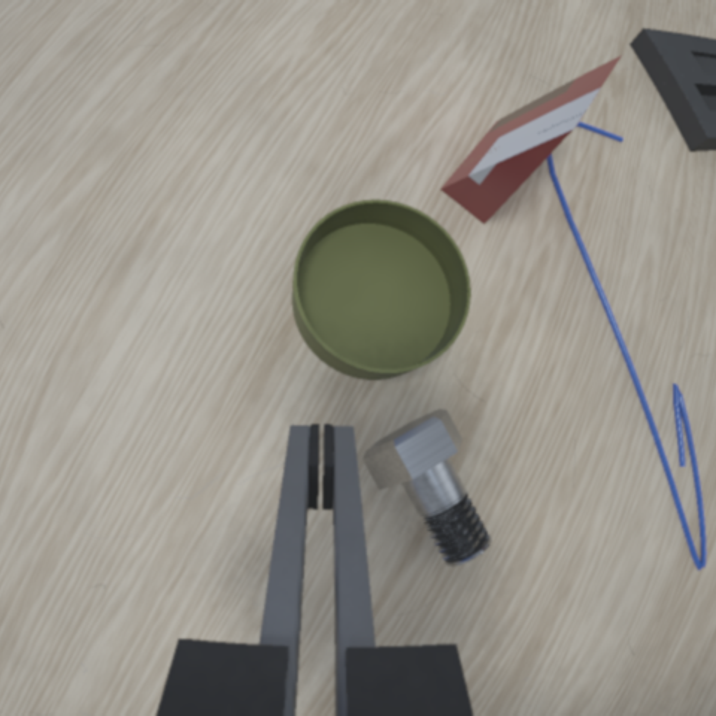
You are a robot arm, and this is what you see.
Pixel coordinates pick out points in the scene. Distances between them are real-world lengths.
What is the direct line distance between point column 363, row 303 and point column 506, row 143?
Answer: 8.7 cm
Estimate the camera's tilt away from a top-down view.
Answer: 14°
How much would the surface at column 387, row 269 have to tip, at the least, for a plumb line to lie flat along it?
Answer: 90°
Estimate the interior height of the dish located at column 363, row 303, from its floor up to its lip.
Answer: 1.8 cm
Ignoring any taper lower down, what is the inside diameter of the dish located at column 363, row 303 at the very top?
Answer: 6.3 cm
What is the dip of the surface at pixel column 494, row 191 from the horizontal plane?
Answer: 90°
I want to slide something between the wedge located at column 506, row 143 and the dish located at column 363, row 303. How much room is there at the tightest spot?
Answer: 2.9 cm
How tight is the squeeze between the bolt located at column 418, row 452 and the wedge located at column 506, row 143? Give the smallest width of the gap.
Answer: 8.6 cm
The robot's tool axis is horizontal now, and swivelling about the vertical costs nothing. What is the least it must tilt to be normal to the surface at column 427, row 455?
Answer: 90°
